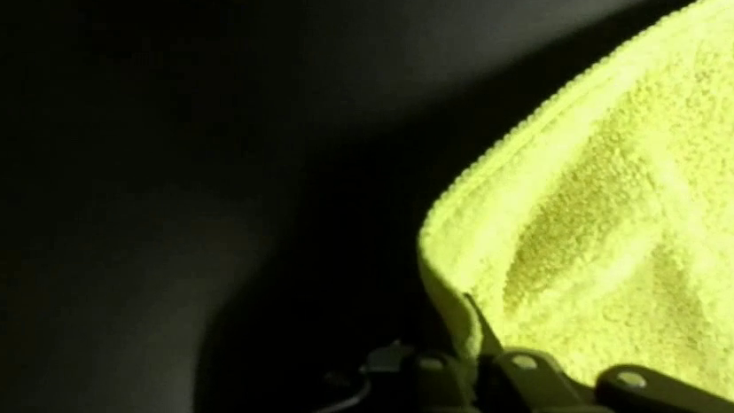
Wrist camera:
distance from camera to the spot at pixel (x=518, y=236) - 8.0 in
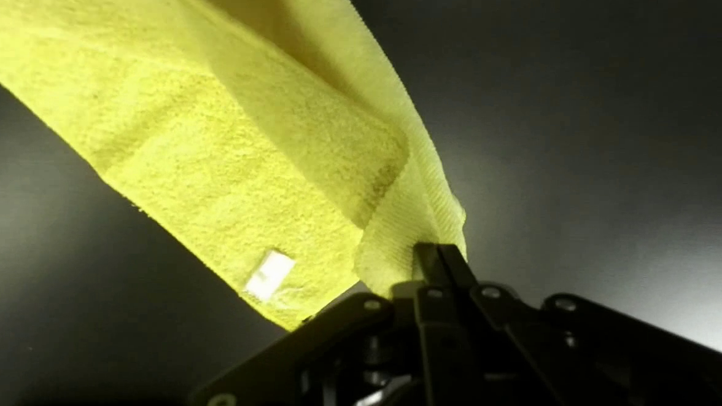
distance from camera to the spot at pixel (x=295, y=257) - 11.5 in
